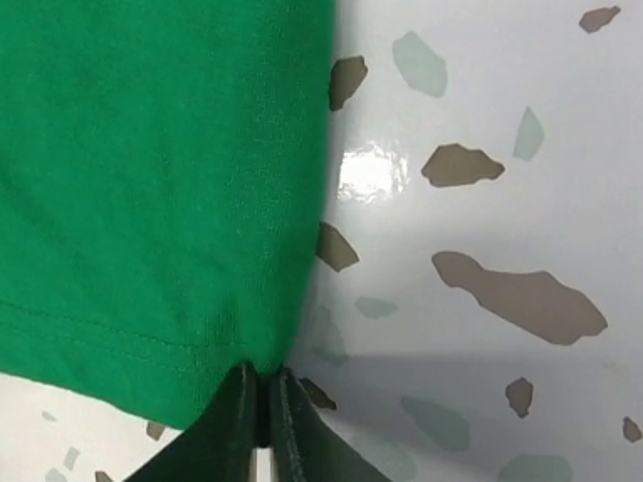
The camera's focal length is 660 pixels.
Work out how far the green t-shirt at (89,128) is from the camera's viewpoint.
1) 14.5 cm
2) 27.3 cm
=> 1
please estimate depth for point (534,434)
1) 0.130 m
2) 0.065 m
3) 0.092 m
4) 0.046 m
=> 1
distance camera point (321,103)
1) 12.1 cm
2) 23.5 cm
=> 1
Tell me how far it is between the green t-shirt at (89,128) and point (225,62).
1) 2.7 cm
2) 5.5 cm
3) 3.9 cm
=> 3
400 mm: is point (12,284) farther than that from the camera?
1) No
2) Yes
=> 1
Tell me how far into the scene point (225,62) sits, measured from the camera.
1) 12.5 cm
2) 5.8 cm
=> 1
